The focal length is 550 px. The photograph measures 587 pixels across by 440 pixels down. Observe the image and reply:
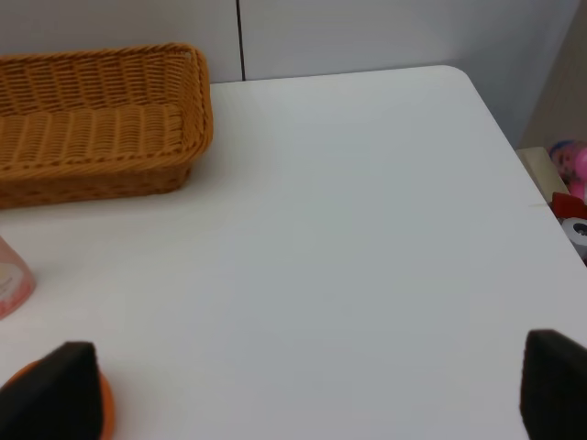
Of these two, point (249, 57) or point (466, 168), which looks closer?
point (466, 168)

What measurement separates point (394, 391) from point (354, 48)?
1.395 feet

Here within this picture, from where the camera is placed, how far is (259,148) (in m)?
0.589

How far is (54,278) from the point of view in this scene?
47.1 centimetres

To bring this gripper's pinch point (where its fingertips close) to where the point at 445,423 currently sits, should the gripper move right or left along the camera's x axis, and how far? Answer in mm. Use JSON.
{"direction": "right", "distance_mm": 100}

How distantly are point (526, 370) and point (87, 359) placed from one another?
0.299ft

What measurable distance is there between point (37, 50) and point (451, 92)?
0.469m

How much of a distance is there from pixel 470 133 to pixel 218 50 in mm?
299

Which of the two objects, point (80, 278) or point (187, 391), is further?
point (80, 278)

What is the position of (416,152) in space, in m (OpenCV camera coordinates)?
(0.131, -0.075, 0.583)

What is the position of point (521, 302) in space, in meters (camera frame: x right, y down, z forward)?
(0.186, 0.063, 0.452)

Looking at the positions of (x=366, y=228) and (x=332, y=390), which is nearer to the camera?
(x=332, y=390)

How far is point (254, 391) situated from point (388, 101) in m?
0.388

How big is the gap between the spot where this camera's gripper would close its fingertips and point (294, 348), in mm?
311

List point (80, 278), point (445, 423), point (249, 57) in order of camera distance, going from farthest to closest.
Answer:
point (249, 57), point (80, 278), point (445, 423)

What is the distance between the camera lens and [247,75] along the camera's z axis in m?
0.672

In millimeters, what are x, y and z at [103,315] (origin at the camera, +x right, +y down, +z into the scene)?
(-151, 74, 445)

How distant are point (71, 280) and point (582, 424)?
0.442 m

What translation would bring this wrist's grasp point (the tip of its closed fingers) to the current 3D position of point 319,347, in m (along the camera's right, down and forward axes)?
(0.016, 0.064, 0.304)

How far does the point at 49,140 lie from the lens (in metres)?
0.579

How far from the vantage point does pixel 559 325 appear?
437mm

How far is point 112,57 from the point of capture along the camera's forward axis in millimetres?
593

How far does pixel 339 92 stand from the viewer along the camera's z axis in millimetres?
660

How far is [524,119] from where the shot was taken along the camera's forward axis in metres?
0.797

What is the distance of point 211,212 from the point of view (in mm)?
524

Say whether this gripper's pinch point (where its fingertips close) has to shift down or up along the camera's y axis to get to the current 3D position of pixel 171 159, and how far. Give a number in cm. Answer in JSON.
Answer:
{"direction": "up", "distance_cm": 8.7}

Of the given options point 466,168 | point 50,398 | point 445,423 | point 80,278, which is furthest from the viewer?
point 466,168
